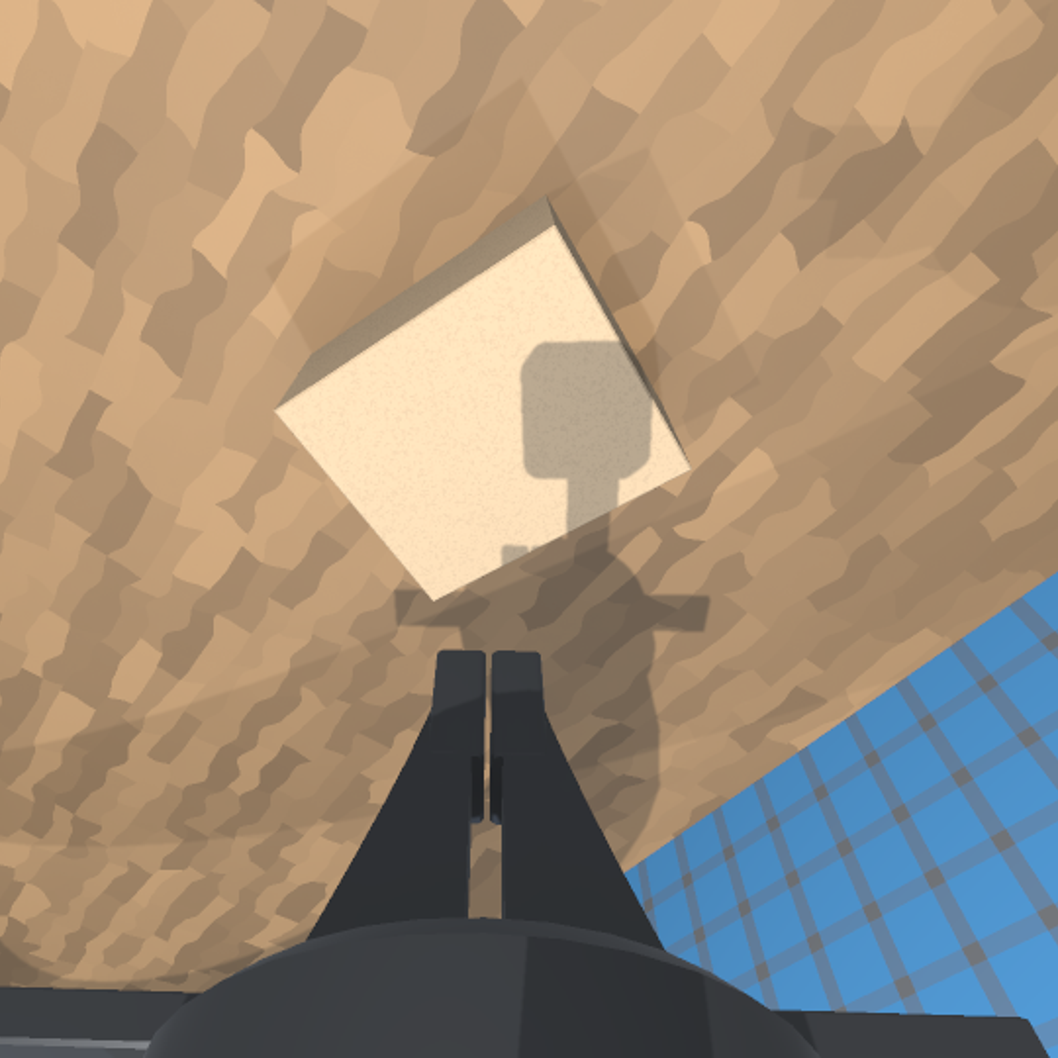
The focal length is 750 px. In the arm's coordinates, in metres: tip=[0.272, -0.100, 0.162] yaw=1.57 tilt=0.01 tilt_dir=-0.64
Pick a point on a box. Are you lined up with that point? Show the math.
Box: pixel (484, 408)
Where the gripper would land: (496, 400)
Error right in the image ≈ -0.004 m
Error up in the image ≈ -0.003 m
Image right, in the arm's axes = (cos(yaw), sin(yaw)) = (cos(1.57), sin(1.57)) = (0.001, 1.000)
Image up, in the arm's axes = (-sin(yaw), cos(yaw)) = (-1.000, 0.001)
Move = error right × image right + error up × image up = -0.004 × (0.001, 1.000) + (-0.003) × (-1.000, 0.001) = (0.003, -0.004) m
Goal = tip + move = (0.272, -0.100) + (0.003, -0.004) = (0.275, -0.104) m
Distance to move = √(0.003² + (-0.004)²) = 0.005 m
Lined up (within 0.02 m)? 0.005 < 0.02, so yes
